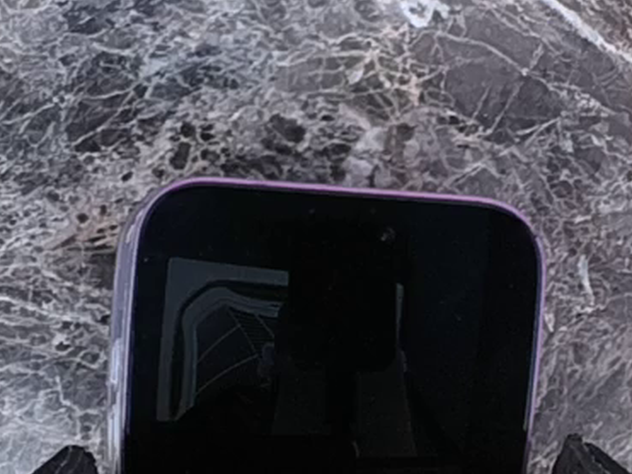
What's the range from the camera to pixel <464, 457>? Use a full sentence. -> In this image, the depth of pixel <464, 457> is roughly 0.095 m.
distance camera pixel <520, 411>
Use a full sentence. -> From the viewpoint of this photo, pixel <520, 411> is 0.096 m away.
Tell me how far into the scene pixel <348, 355> sits, measured from the camera. Use a full sentence. -> The distance from the camera to pixel <348, 355> comes out to 0.095 m.
